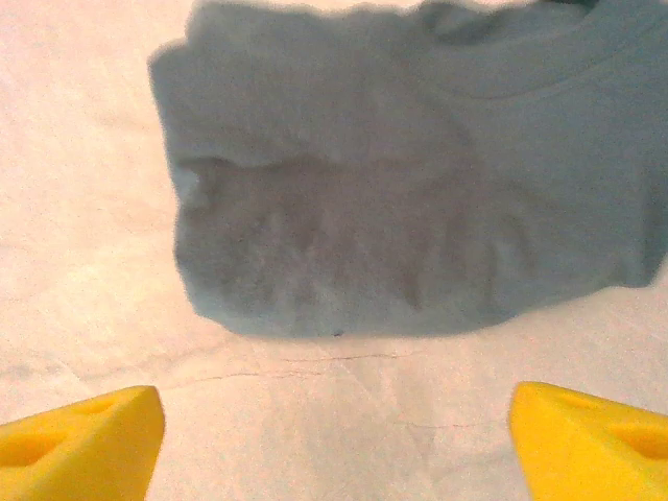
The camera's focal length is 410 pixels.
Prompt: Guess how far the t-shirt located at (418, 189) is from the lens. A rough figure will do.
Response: Somewhere near 17cm.

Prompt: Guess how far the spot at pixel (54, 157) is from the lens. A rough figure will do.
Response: Somewhere near 25cm.

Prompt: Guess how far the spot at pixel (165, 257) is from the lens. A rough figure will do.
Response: Somewhere near 23cm.

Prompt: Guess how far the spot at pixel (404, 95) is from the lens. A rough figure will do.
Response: Somewhere near 18cm.

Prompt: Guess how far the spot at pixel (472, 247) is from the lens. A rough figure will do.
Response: Somewhere near 18cm.

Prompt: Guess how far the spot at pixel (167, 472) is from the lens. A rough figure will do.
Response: Somewhere near 20cm.

